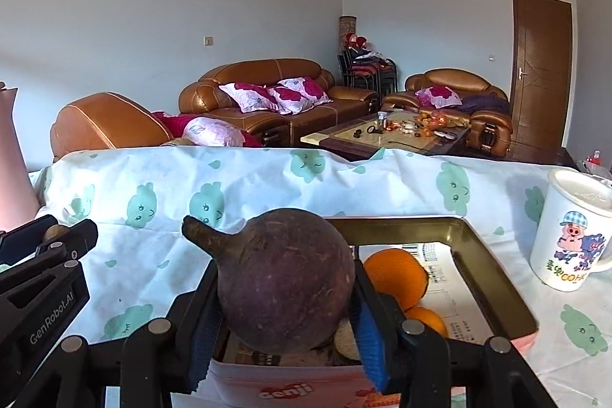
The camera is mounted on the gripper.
1. Give your best guess for how wide the dark purple fruit is.
1.6in
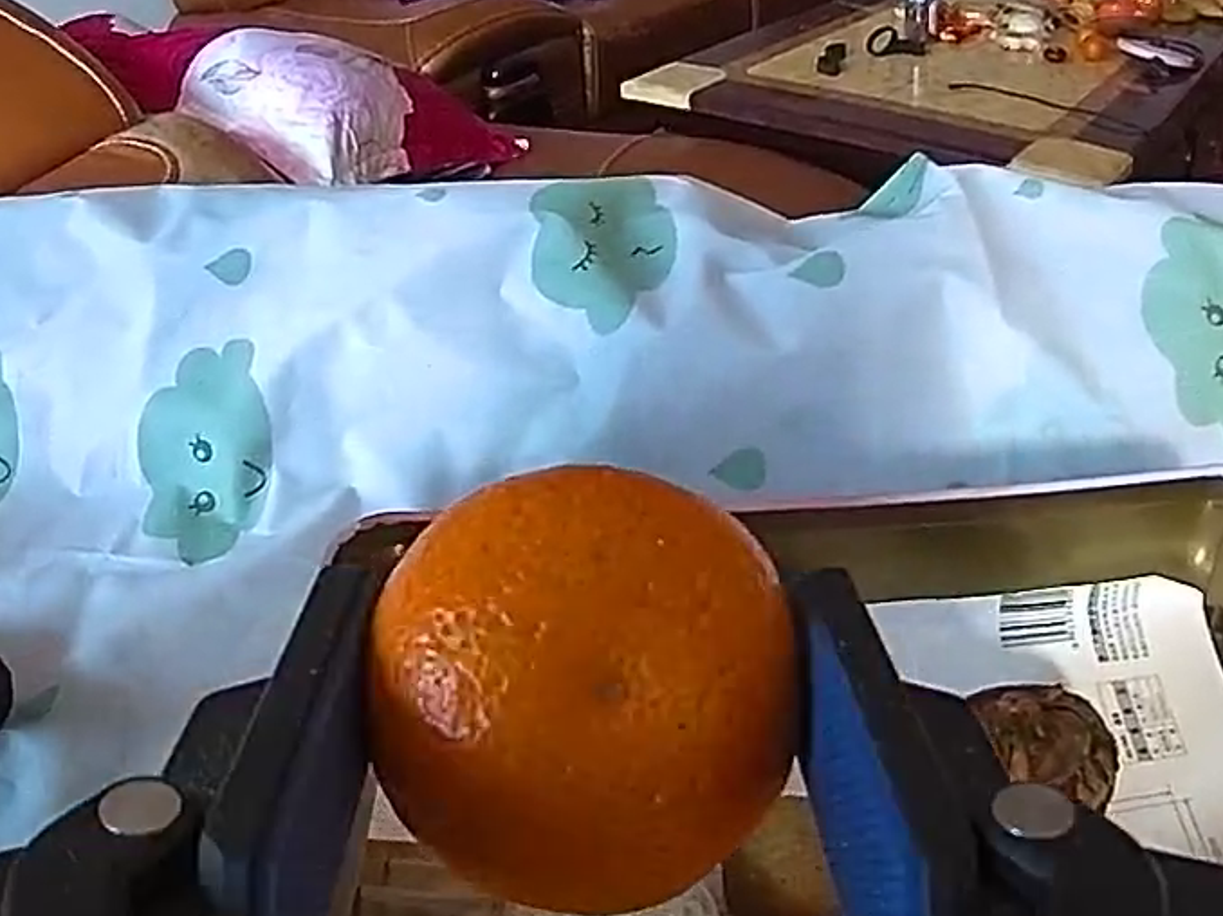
2. Give your best guess for how wide the big orange at (578,707) is.
1.6in
